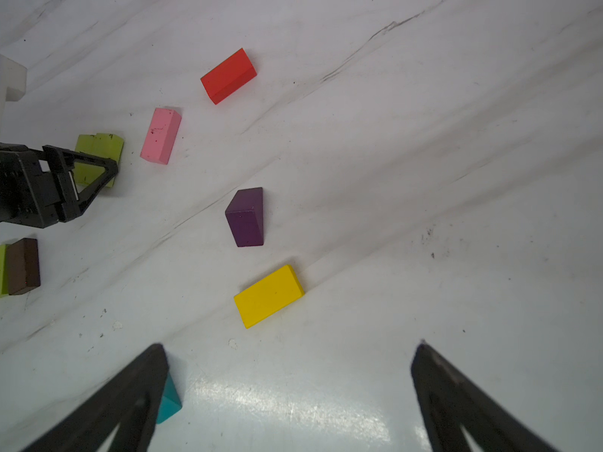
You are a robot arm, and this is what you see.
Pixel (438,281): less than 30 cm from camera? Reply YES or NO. YES.
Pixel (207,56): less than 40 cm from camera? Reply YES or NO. YES.
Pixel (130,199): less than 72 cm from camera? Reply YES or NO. YES.
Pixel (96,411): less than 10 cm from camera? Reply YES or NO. YES.
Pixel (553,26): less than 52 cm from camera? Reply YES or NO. YES.
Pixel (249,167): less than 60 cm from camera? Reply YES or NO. YES.
